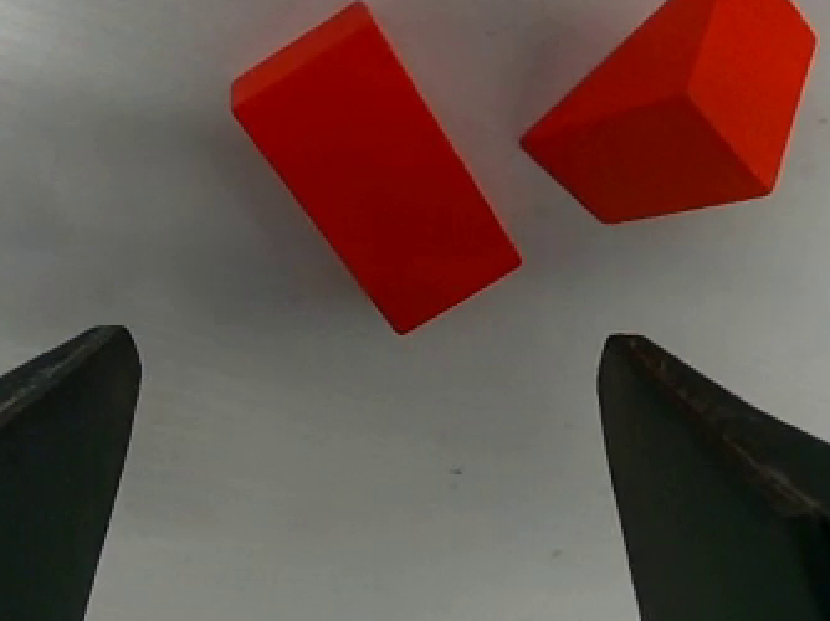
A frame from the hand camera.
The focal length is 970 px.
Centring the triangular block at (677, 90) horizontally in the photo means moving it to the left.
If the robot picked up the rectangular block at (373, 165), it would carry it to the triangular block at (677, 90) by moving it to the right in the frame.
